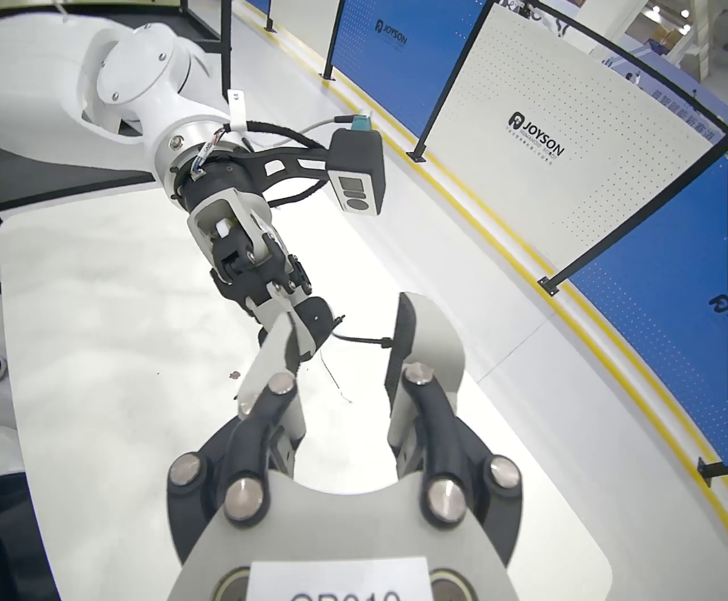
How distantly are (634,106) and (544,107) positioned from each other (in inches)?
15.49

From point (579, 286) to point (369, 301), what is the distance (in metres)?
1.716

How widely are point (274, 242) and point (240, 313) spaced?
28.7 cm

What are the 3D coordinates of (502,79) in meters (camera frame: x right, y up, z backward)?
(0.820, 1.212, -1.420)

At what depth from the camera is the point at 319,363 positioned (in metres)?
0.426

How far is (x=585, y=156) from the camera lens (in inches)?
51.36

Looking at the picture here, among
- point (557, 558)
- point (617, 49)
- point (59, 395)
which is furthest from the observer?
point (617, 49)

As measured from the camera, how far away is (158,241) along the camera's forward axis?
0.458 m

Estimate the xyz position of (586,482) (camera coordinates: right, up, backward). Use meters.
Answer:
(0.986, -0.765, -1.096)

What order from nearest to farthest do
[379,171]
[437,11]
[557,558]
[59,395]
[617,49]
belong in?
[379,171], [59,395], [557,558], [617,49], [437,11]

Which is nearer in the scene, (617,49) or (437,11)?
(617,49)

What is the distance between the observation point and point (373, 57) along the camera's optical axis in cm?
191.3

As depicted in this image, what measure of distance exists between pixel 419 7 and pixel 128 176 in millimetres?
1982

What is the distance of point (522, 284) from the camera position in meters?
1.631

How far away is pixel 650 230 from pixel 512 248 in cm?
66.0

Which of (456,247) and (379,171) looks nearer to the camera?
(379,171)

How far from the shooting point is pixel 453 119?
1.698 m

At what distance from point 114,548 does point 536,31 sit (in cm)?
218.6

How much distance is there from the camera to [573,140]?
1.308m

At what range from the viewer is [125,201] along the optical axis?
478 millimetres

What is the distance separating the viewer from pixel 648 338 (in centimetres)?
142.2

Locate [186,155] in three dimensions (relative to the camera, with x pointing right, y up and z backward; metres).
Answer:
(-0.122, 0.105, -0.195)
